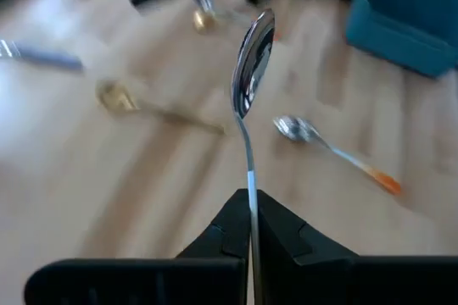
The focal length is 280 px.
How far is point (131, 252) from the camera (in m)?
0.263
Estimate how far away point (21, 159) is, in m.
0.296
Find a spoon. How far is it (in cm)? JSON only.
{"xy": [294, 127], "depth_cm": 36.7}
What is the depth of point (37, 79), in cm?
35.5
